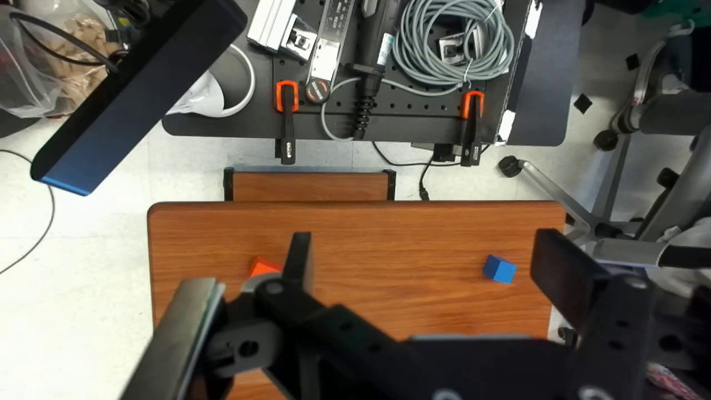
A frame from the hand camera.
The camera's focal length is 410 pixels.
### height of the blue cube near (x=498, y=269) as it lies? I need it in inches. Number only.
1.1

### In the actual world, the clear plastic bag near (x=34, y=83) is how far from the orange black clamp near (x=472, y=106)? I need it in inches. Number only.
37.2

